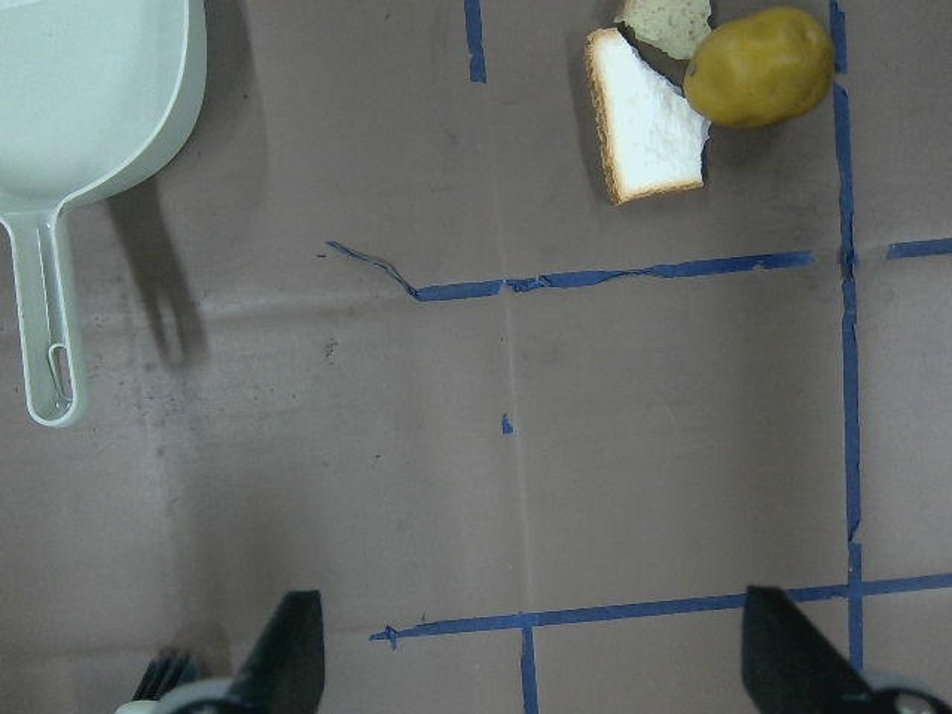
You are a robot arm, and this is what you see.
Does the TCP fall short of the bread located at (652, 134) after 30 inches along its heading? Reply YES or NO.
NO

Before approaching the bread located at (652, 134), how far must I move horizontally and vertically to be lined up? (Unit: inches)
Right 3.8 inches / up 6.6 inches

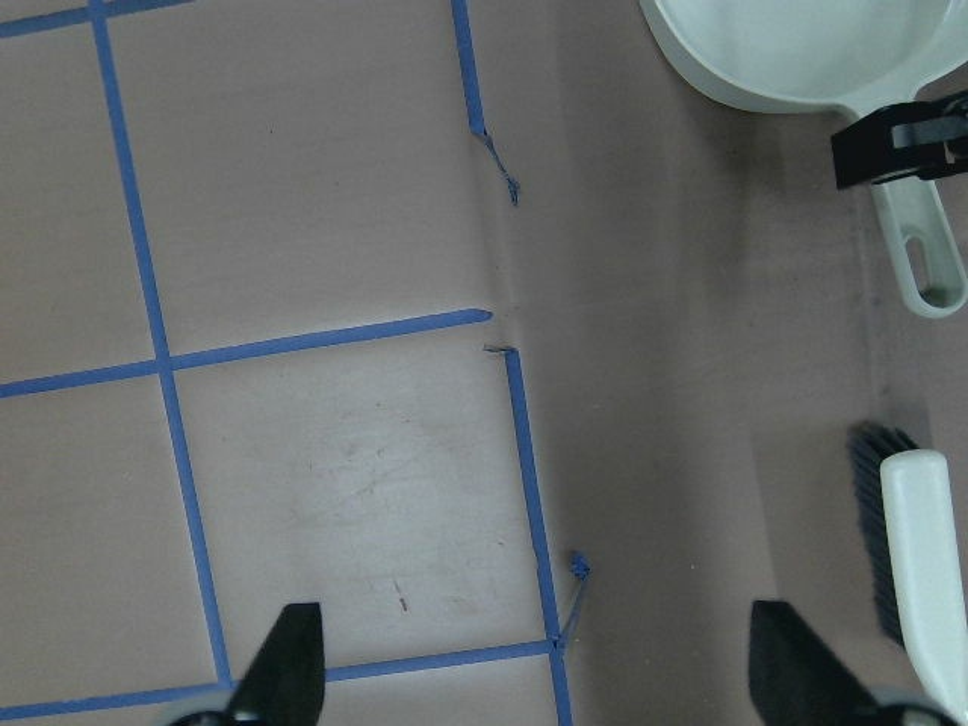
Does the TCP fall short of the white dustpan located at (767, 56) after 20 inches along its heading? Reply YES or NO.
NO

Before approaching the white dustpan located at (767, 56), how far must I move horizontally and vertically to be lined up? (Unit: inches)
Right 6.5 inches / up 8.8 inches

